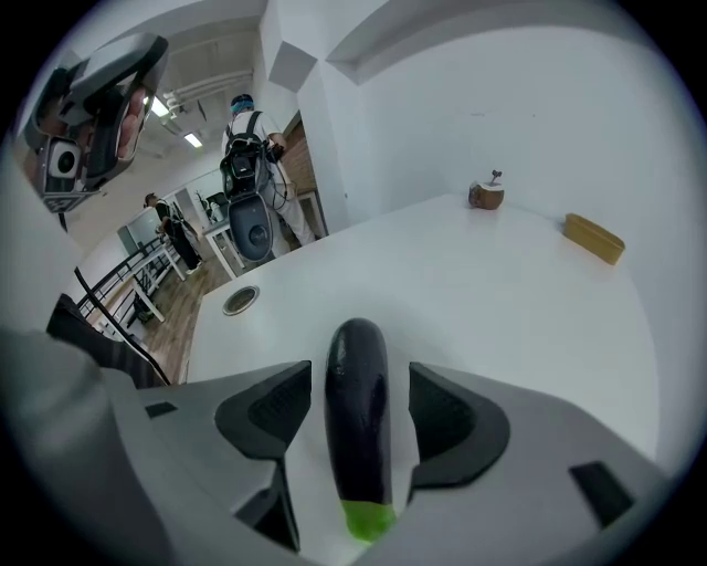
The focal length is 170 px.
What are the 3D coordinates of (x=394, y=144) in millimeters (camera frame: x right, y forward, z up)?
(186, 669, 671)

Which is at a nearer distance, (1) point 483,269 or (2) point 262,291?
(1) point 483,269

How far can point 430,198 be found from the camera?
26.53 inches

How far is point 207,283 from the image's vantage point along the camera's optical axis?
2280 millimetres

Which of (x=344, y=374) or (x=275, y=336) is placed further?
(x=275, y=336)

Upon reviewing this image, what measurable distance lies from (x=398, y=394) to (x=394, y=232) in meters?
0.304

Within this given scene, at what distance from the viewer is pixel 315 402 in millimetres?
131

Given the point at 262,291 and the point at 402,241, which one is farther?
the point at 402,241

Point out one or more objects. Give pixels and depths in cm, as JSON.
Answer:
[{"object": "white table", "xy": [497, 297], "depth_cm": 17.0}]

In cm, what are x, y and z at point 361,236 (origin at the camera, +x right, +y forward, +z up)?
(1.1, 35.7, 9.9)

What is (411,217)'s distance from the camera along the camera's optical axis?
0.405 metres

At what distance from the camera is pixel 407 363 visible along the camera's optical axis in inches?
5.44

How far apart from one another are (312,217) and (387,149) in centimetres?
152.7

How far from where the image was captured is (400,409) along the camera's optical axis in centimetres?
11.7

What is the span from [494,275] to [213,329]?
0.426 m

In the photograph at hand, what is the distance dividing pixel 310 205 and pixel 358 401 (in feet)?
7.016

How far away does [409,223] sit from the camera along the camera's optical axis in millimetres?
372

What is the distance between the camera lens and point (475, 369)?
11.8cm
